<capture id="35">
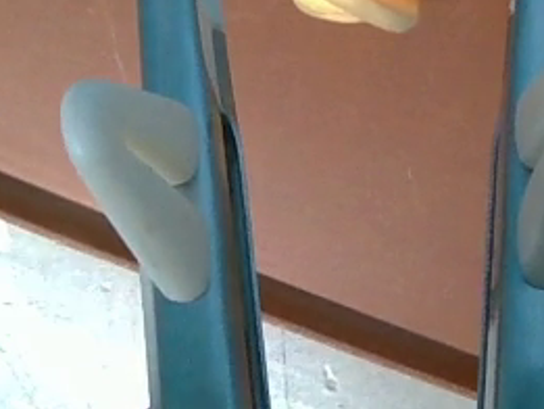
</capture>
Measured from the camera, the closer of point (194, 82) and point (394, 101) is point (194, 82).
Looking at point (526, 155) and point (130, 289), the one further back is point (130, 289).
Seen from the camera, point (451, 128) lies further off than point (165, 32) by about 159 millimetres.
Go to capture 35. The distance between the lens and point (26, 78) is 257 millimetres.
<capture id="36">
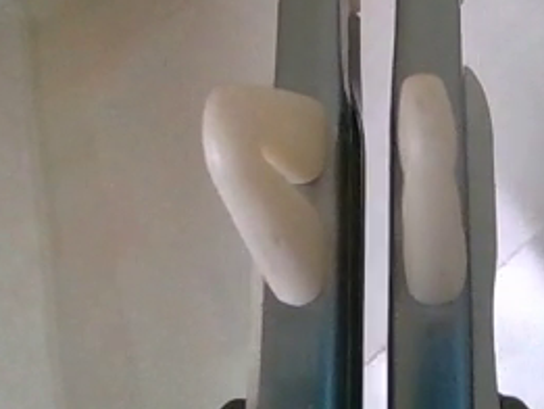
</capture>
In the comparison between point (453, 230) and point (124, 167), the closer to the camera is point (453, 230).
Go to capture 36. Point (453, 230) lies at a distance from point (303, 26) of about 30 millimetres.
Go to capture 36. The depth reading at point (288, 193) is 80 millimetres.
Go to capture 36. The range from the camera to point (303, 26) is 91 millimetres.
